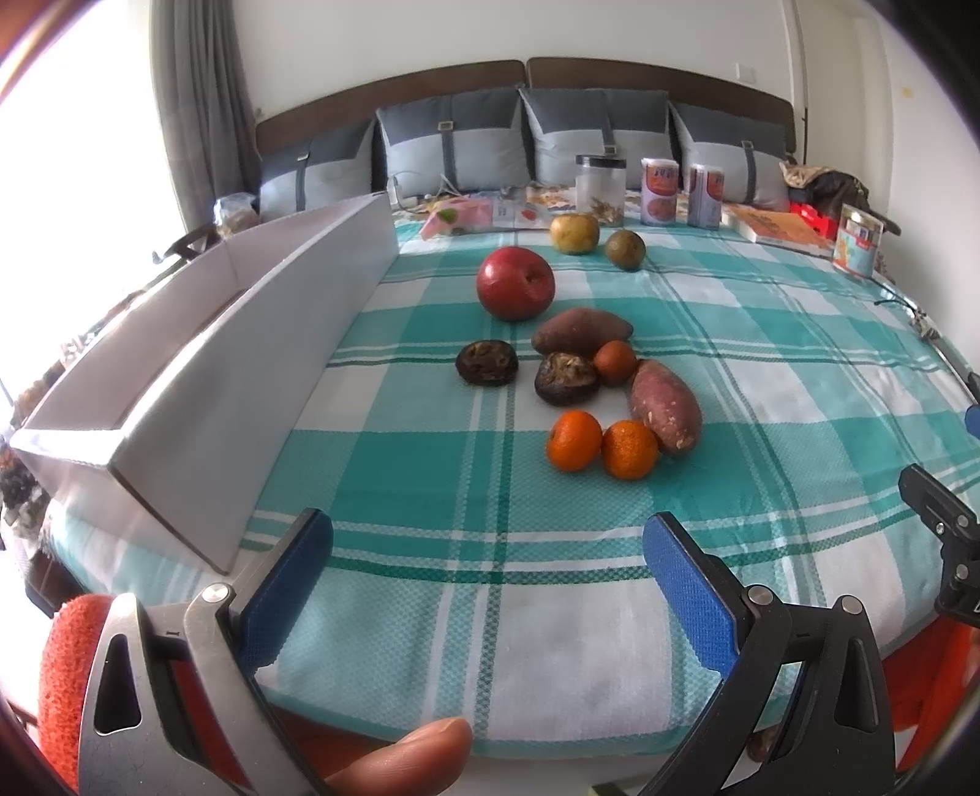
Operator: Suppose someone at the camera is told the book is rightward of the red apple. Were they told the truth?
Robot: yes
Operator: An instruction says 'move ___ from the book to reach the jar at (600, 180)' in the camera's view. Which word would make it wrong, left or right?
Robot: right
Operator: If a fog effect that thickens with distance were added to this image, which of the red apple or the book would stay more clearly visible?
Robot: the red apple
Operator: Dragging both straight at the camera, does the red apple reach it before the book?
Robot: yes
